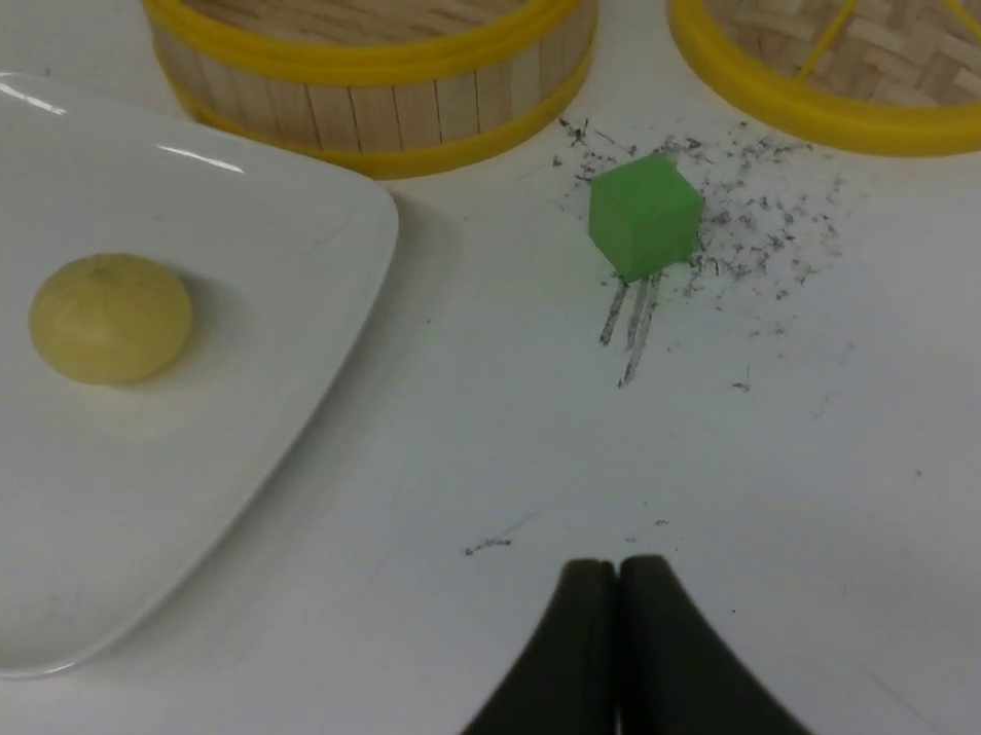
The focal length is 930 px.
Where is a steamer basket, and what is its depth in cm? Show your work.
Position in the image: (370, 104)
Edge pixels: (173, 89), (579, 89)
Apparent size = 579 - 173 = 406 px
Physical size ≈ 18.9 cm
Depth = focal length * physical size / apparent size = 930 * 18.9 / 406 = 43.3 cm
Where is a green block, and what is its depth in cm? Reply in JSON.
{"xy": [643, 212], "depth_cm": 37.9}
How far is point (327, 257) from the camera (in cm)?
38.8
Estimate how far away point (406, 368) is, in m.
0.373
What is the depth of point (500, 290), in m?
0.399
